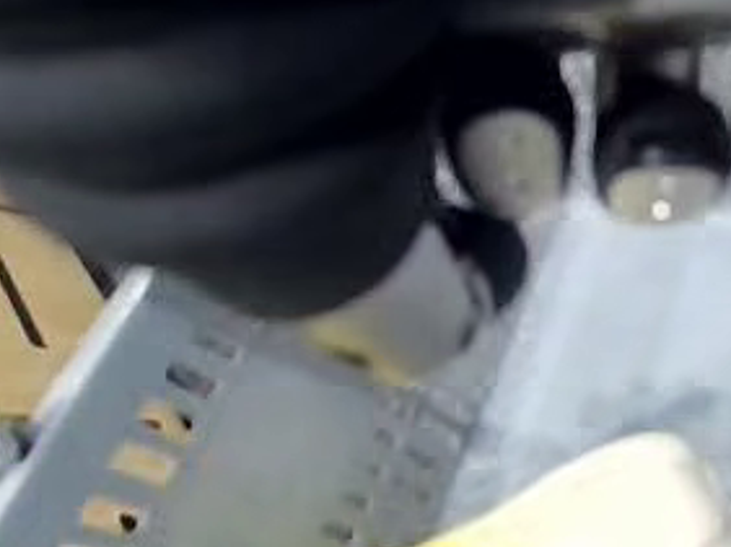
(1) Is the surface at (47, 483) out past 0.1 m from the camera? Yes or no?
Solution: Yes
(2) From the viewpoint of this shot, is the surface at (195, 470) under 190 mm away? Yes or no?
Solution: No
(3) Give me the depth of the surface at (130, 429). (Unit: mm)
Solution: 241 mm
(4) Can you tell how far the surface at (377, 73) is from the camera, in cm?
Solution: 6.6 cm
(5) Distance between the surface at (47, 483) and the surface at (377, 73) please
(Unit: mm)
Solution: 194 mm
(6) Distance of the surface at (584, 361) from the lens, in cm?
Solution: 33.8 cm
